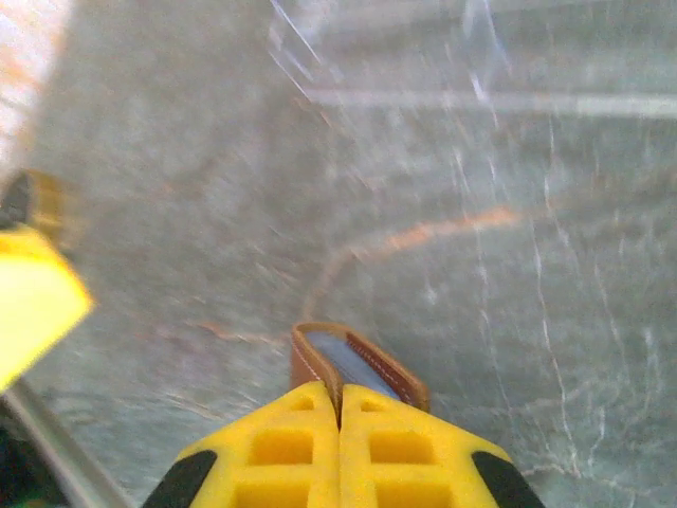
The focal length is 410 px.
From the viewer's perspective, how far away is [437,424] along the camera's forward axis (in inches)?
2.82

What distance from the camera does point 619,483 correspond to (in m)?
0.115

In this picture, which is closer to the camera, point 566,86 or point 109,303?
point 566,86

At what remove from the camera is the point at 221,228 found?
0.242m

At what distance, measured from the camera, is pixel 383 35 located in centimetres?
19.8

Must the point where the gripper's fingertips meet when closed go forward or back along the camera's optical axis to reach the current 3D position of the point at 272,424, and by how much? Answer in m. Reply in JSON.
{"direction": "back", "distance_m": 0.021}

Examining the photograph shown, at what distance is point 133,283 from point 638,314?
0.939 feet

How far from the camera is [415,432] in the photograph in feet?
0.230

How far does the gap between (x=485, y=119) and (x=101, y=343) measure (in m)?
0.292

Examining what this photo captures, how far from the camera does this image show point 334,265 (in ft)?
0.617

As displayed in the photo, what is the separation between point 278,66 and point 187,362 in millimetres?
180

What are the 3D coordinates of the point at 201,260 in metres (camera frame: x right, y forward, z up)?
(-0.084, 0.246, -0.006)

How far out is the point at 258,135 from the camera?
0.240 meters

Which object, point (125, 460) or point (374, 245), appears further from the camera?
point (125, 460)

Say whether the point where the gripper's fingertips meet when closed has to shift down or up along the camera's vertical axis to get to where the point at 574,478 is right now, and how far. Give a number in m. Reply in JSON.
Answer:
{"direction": "down", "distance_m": 0.032}

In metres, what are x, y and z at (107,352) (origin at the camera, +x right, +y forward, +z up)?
(-0.166, 0.288, -0.072)

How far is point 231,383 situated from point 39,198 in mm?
314

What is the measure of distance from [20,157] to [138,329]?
41.3 cm

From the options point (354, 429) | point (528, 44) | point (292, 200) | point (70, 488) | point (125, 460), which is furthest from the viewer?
point (70, 488)

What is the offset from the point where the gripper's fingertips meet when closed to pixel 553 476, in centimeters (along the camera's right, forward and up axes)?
(6.3, 3.0, -3.3)

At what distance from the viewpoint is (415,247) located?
0.546 ft

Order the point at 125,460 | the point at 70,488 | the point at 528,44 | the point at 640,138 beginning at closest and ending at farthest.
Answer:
the point at 640,138, the point at 528,44, the point at 125,460, the point at 70,488

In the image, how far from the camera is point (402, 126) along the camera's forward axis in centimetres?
18.2

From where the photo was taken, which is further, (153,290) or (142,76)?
(142,76)

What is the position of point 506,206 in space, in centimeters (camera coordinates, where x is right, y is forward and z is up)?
(5.9, 14.9, 1.6)

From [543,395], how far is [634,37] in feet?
0.394

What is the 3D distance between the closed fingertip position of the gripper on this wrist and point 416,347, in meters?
0.070
